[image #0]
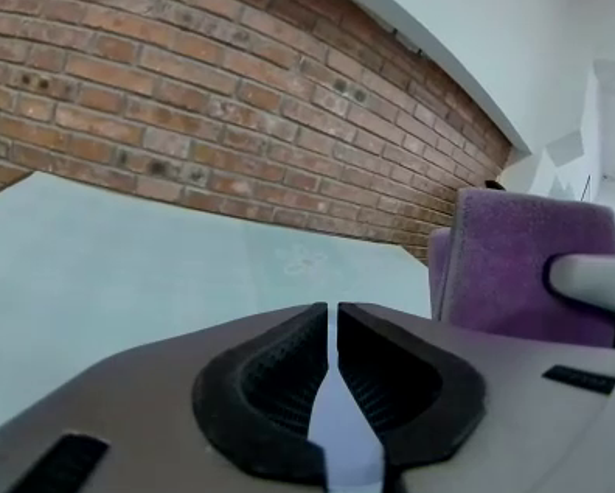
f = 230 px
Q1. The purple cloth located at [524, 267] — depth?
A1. Roughly 4.2 inches.

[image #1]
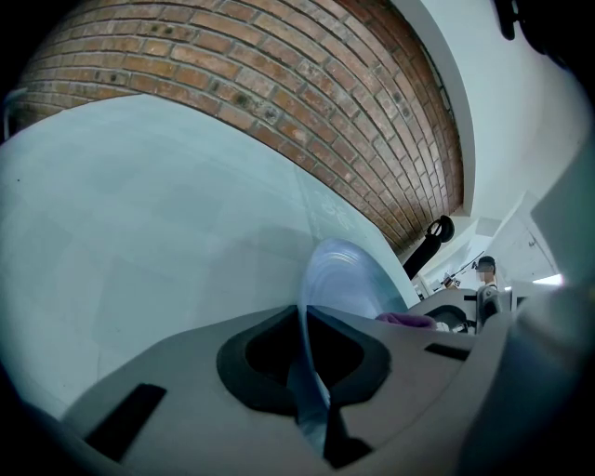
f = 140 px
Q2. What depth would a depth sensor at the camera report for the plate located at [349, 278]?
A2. Roughly 7.3 inches.

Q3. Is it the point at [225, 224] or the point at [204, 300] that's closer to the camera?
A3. The point at [204, 300].

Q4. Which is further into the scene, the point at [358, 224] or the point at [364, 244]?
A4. The point at [358, 224].

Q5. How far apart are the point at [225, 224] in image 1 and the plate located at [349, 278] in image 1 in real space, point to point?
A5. Roughly 6.7 inches.

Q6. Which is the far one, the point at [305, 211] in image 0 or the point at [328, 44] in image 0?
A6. The point at [305, 211] in image 0.

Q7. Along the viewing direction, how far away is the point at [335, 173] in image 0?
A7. Roughly 26.4 inches.

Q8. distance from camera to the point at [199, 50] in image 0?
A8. Roughly 15.1 inches.

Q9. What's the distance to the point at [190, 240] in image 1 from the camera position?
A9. Roughly 3.9 inches.

